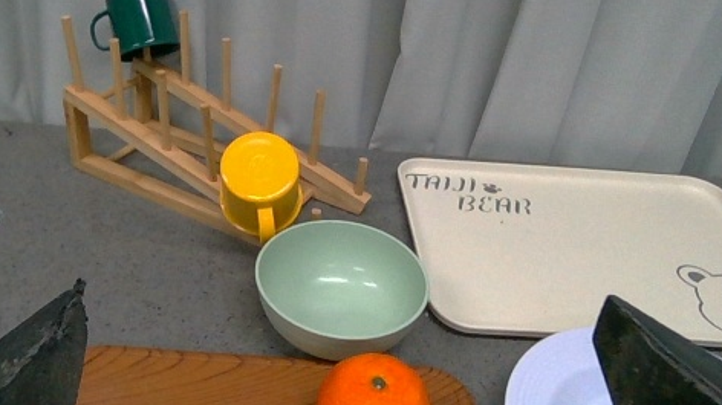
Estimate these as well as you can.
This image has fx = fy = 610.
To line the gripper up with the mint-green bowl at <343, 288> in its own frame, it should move 1.8 in right and 10.4 in down.
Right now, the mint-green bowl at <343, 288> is 17.2 in from the gripper tips.
